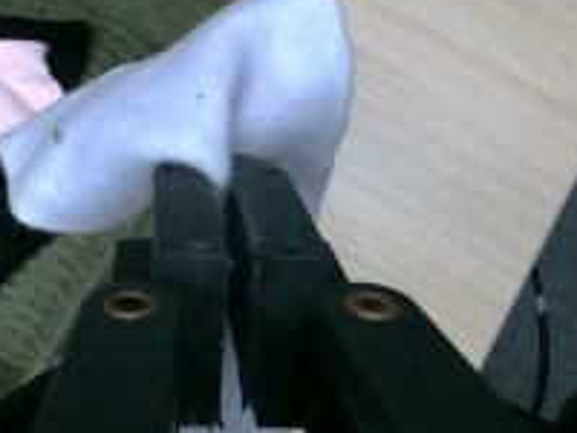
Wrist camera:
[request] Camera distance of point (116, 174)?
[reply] 12.4 cm from the camera.
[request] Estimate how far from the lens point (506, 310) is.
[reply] I'd estimate 38.9 cm.
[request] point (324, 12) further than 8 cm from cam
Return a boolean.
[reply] true
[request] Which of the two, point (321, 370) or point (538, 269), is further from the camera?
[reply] That's point (538, 269).
